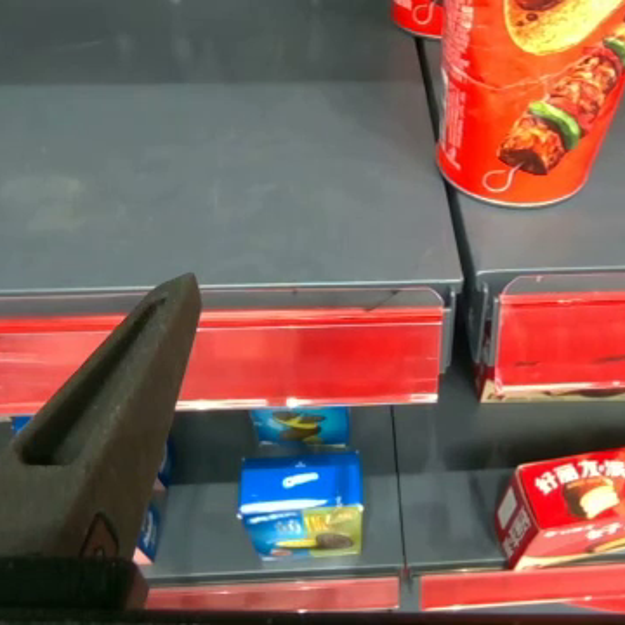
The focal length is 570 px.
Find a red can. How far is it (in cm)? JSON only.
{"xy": [533, 87], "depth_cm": 19.3}
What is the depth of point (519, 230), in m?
0.222
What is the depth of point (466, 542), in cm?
51.5
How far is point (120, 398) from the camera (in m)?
0.085
